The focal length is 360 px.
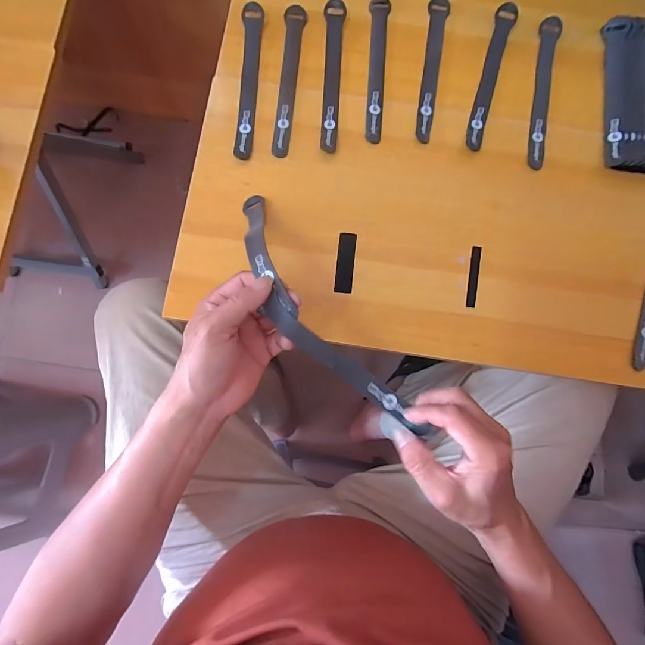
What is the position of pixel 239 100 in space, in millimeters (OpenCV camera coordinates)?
(-98, -262, 434)

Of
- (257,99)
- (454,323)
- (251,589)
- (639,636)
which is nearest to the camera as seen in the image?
(251,589)

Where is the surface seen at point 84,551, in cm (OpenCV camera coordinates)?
(-18.5, 17.9, 27.3)

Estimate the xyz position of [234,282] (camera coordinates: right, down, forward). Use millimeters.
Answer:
(-76, -34, 312)

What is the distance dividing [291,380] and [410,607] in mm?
597

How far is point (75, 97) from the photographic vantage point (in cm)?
92.8

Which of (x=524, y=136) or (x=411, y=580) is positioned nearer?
(x=411, y=580)

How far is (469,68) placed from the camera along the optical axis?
0.448 m

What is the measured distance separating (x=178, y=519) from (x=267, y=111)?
472 millimetres

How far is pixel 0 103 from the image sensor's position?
0.499m

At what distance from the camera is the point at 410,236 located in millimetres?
417

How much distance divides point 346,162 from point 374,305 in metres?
0.171

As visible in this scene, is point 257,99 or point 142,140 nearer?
point 257,99

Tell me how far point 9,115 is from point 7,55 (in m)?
0.072

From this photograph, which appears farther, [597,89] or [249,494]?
[597,89]

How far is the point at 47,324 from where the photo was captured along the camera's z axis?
37.24 inches

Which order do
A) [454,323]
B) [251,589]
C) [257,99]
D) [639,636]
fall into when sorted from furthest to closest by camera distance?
[639,636] → [257,99] → [454,323] → [251,589]

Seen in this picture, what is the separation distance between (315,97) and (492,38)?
0.756 ft

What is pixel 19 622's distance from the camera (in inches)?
10.05

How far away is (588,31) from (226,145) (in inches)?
18.45

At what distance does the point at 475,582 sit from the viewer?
406 millimetres

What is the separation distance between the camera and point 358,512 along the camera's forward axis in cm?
41.7

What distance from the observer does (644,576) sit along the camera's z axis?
31.09 inches
